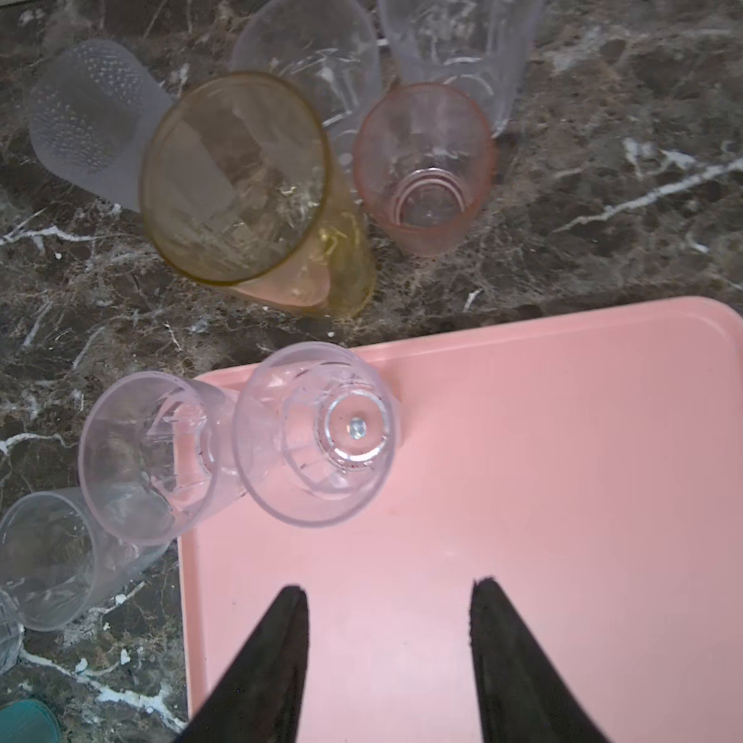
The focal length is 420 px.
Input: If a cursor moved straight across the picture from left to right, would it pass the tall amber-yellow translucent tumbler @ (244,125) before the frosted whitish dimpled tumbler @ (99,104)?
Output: No
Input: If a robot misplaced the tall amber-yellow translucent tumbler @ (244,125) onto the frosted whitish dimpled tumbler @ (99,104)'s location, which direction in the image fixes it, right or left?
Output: Right
